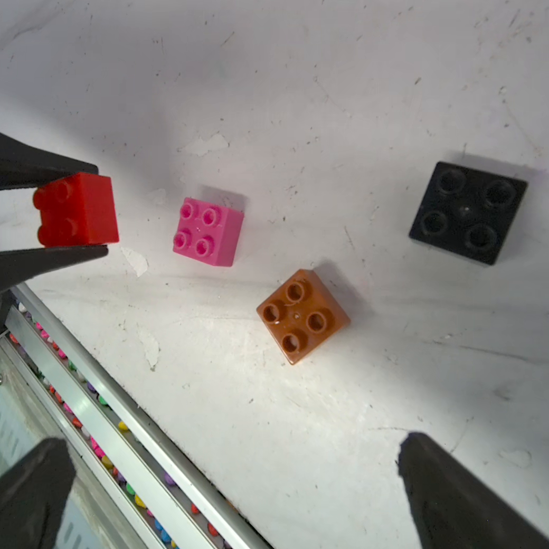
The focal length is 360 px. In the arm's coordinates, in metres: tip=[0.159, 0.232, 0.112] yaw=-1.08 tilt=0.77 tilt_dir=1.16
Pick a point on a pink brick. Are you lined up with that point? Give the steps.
Pink brick: at (206, 234)
Where the gripper would land if lowered straight down: (332, 381)
Error right in the image ≈ -0.064 m
Error up in the image ≈ 0.072 m
Image right, in the arm's axes = (cos(yaw), sin(yaw)) = (cos(-1.08), sin(-1.08)) = (0.471, -0.882)
Image up, in the arm's axes = (-sin(yaw), cos(yaw)) = (0.882, 0.471)
Move = error right × image right + error up × image up = -0.064 × (0.471, -0.882) + 0.072 × (0.882, 0.471) = (0.033, 0.090) m
New position = tip + move = (0.159, 0.232) + (0.033, 0.090) = (0.192, 0.322) m
Length of the move = √(0.033² + 0.090²) = 0.096 m
Lined up (within 0.02 m)? 0.096 ≥ 0.02, so no
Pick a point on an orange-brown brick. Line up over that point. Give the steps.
Orange-brown brick: at (301, 313)
Where the gripper would land if lowered straight down: (332, 381)
Error right in the image ≈ -0.009 m
Error up in the image ≈ 0.032 m
Image right, in the arm's axes = (cos(yaw), sin(yaw)) = (cos(-1.08), sin(-1.08)) = (0.471, -0.882)
Image up, in the arm's axes = (-sin(yaw), cos(yaw)) = (0.882, 0.471)
Move = error right × image right + error up × image up = -0.009 × (0.471, -0.882) + 0.032 × (0.882, 0.471) = (0.024, 0.023) m
New position = tip + move = (0.159, 0.232) + (0.024, 0.023) = (0.183, 0.255) m
Length of the move = √(0.024² + 0.023²) = 0.033 m
Lined up before the move (within 0.02 m)? 0.033 ≥ 0.02, so no
